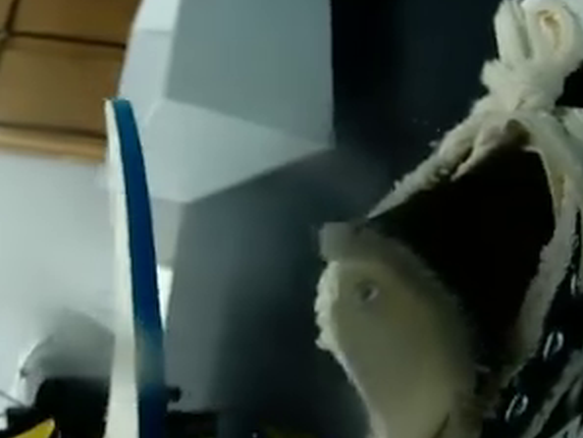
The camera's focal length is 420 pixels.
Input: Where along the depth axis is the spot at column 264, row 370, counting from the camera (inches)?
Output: About 14.2 in.
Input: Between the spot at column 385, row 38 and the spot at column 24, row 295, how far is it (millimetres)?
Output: Approximately 1384 mm.
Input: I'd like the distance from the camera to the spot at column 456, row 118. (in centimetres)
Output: Somewhere near 23.2 cm.
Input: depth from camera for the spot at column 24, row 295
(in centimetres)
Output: Roughly 119.3 cm from the viewpoint.
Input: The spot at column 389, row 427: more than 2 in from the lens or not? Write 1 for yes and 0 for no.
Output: 1
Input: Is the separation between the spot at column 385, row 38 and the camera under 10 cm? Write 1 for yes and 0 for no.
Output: 0
